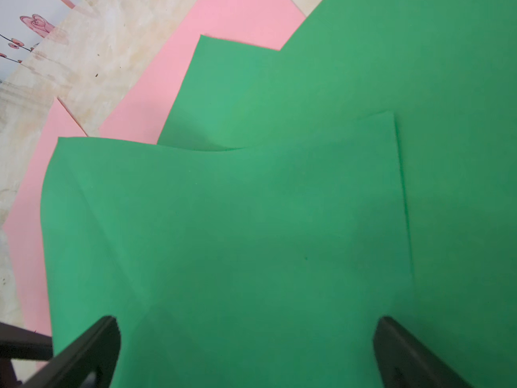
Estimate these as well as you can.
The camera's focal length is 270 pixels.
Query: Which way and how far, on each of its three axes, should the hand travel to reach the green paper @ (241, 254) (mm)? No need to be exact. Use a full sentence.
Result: In gripper coordinates, the offset from the fingertips to the green paper @ (241, 254) is 4 millimeters left, 4 millimeters up and 37 millimeters forward.
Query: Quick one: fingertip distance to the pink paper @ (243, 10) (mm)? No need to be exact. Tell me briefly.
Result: Distance from the fingertips to the pink paper @ (243, 10): 171 millimeters.
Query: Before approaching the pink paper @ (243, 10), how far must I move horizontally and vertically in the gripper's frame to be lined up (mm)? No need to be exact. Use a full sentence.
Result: In the gripper frame, pointing the fingers straight at the pink paper @ (243, 10) calls for a shift of 4 millimeters left and 104 millimeters up.
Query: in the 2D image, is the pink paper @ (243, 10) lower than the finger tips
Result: No.
